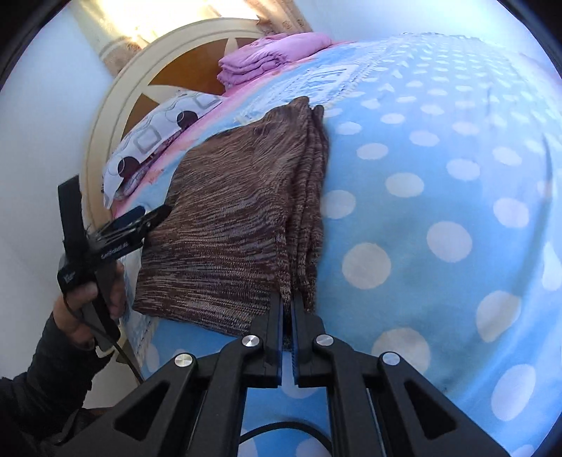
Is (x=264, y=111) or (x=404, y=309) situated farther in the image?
(x=264, y=111)

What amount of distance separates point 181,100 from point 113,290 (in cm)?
73.4

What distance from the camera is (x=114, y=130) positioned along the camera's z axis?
0.67m

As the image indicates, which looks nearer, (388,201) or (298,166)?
(388,201)

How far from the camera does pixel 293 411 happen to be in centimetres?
8.9

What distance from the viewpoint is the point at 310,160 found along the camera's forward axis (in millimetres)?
164

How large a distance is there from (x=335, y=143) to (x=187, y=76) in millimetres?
1119

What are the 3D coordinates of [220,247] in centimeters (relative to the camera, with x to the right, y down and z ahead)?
(-4.5, 0.4, 15.1)

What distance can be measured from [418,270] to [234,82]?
1.22 meters

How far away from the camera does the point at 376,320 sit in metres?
0.10

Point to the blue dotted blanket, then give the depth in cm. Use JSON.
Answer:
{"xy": [438, 211], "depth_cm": 10.9}

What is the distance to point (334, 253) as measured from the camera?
0.13 metres

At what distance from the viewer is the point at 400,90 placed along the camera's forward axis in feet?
0.72

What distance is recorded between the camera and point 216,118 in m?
0.52

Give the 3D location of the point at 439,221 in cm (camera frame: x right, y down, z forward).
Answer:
(9.5, -1.2, 10.5)

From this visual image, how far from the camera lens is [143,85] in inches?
26.36

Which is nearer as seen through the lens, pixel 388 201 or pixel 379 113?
pixel 388 201

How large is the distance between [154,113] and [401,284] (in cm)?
85.4
